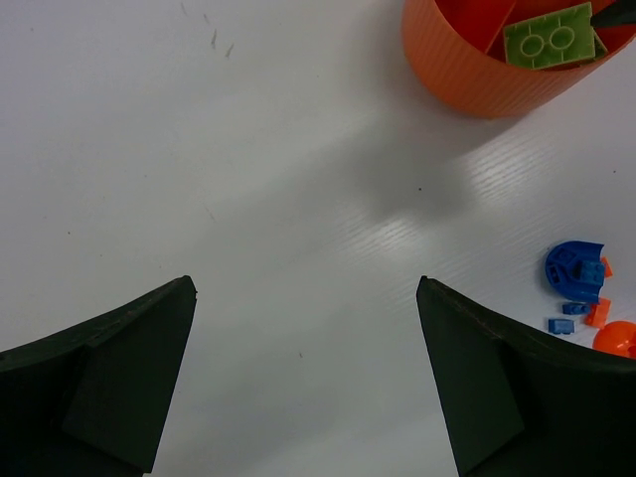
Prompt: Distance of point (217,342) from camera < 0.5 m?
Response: Yes.

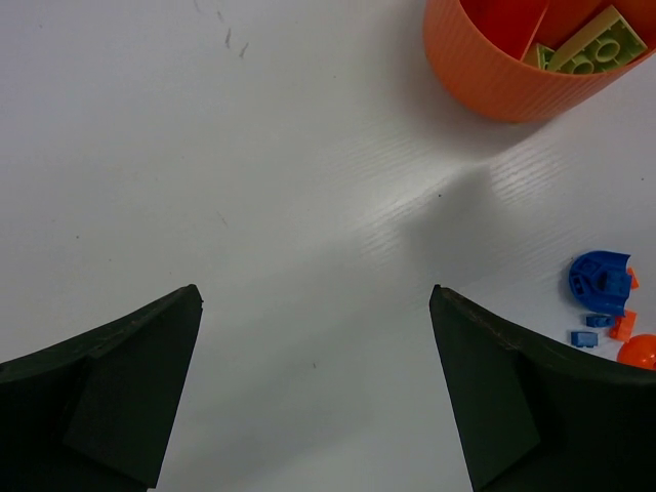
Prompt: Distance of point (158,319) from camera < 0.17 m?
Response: Yes.

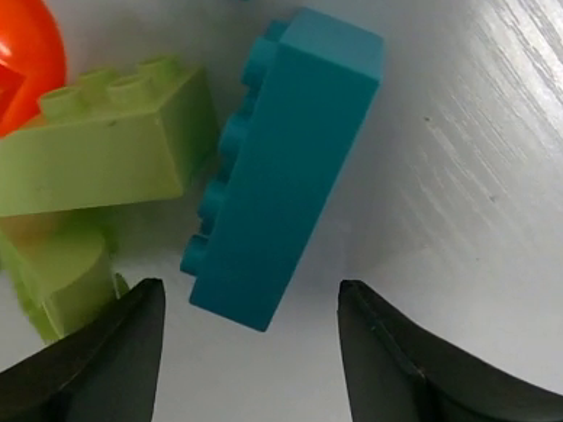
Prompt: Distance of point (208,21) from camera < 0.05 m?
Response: No.

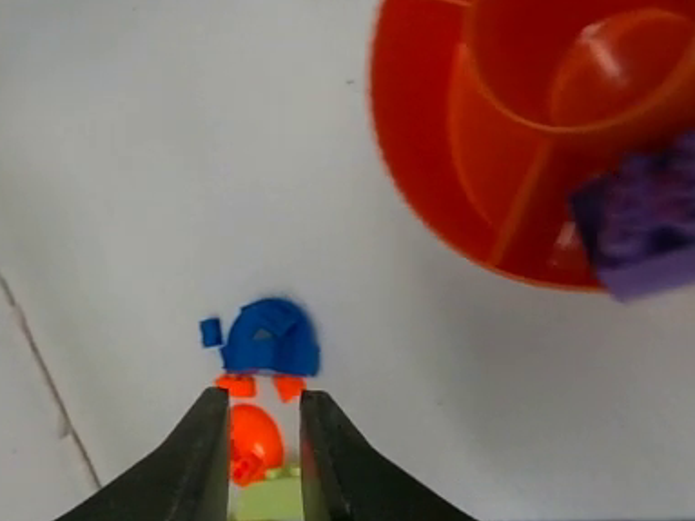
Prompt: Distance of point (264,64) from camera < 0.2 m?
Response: No.

